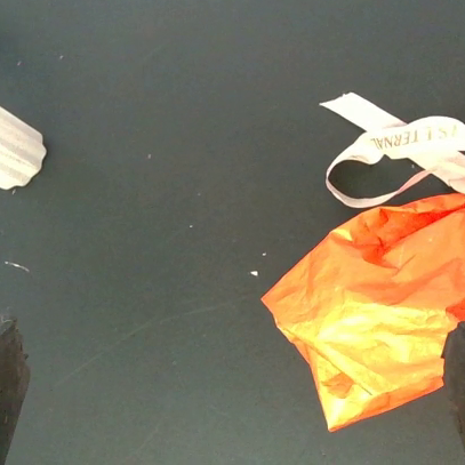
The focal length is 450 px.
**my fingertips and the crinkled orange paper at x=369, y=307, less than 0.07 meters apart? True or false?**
false

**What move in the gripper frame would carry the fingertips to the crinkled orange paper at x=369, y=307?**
right 0.078 meters; down 0.097 meters; forward 0.127 meters

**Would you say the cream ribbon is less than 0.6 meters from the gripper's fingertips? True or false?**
true

